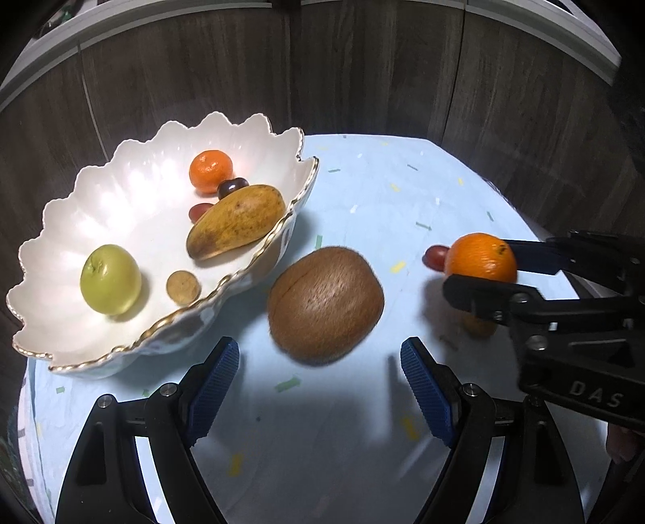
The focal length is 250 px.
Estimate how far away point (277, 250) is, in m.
0.118
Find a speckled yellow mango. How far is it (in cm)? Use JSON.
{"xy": [236, 222], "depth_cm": 14.5}
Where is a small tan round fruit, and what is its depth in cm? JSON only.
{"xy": [184, 286], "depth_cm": 13.8}
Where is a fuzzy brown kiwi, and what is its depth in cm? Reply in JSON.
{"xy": [325, 304], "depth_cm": 11.2}
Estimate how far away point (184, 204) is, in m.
0.218
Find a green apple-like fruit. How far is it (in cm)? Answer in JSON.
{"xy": [111, 279], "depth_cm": 11.5}
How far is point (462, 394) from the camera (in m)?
0.068
